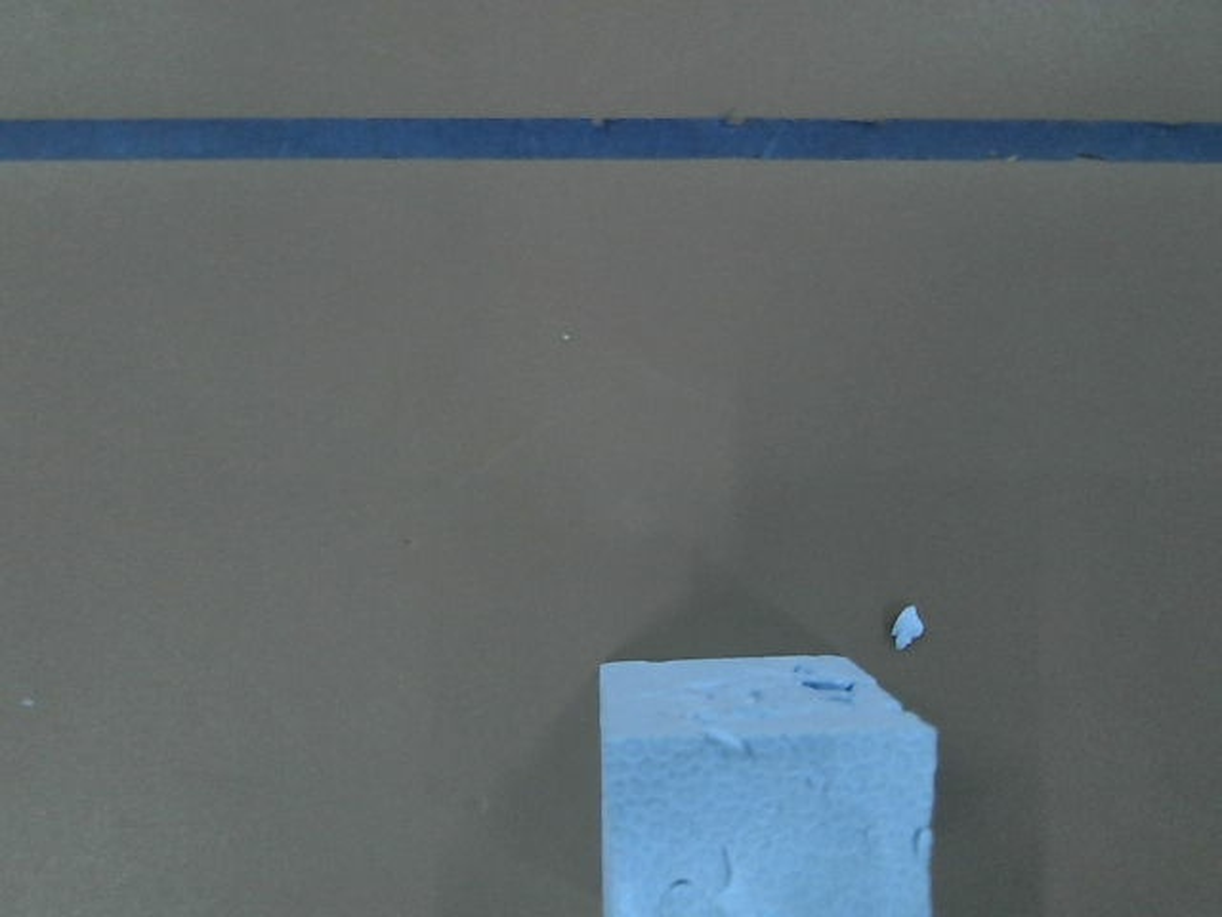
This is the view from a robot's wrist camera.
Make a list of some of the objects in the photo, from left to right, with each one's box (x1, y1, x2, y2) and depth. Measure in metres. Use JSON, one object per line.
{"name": "blue tape strip", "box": [0, 118, 1222, 162], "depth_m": 0.217}
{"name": "light blue foam block", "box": [601, 657, 936, 917], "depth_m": 0.156}
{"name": "small blue foam piece", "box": [892, 606, 926, 650], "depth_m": 0.215}

